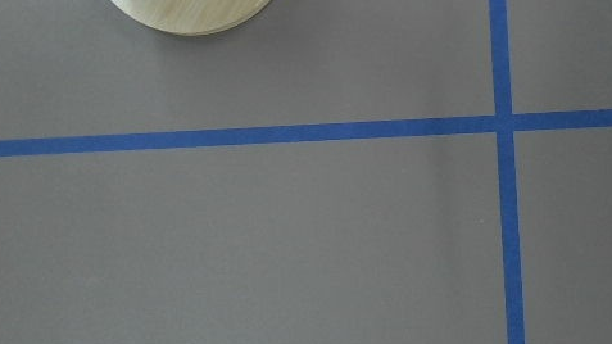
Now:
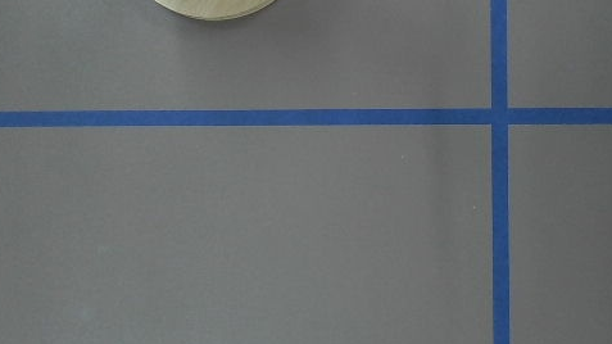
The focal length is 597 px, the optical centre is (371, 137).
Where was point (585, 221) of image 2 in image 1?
[600, 230]
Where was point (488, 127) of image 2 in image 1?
[493, 135]
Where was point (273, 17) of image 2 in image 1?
[259, 29]
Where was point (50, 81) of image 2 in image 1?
[27, 108]
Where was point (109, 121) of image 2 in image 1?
[91, 147]
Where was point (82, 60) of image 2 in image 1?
[60, 85]
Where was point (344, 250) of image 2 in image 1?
[346, 273]
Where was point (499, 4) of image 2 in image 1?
[498, 3]
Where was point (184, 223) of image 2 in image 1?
[175, 252]
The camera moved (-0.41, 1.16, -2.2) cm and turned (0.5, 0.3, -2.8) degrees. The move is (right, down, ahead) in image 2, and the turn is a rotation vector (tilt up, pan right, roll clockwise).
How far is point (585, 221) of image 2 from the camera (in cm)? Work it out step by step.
Same point in image 1: (600, 230)
Lens distortion: small
Corrected for the turn = (600, 230) rotated by (-0.5, -0.3, 2.8) degrees = (592, 246)
Parallax in y = 246 - 221 = 25 px
Pixels from centre = 246 - 137 = 109 px
Depth = (focal length * move down - pixels from centre * move ahead) / parallax = (597 * 1.16 - 109 * (-2.2)) / 25 = (692.52 - (-239.8)) / 25 = 932.32 / 25 = 37.3 cm
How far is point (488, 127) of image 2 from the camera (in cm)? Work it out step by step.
Same point in image 1: (493, 135)
Lens distortion: small
Corrected for the turn = (493, 135) rotated by (-0.5, -0.3, 2.8) degrees = (490, 146)
Parallax in y = 146 - 127 = 19 px
Pixels from centre = 146 - 137 = 9 px
Depth = (focal length * move down - pixels from centre * move ahead) / parallax = (597 * 1.16 - 9 * (-2.2)) / 19 = (692.52 - (-19.8)) / 19 = 712.32 / 19 = 37.5 cm
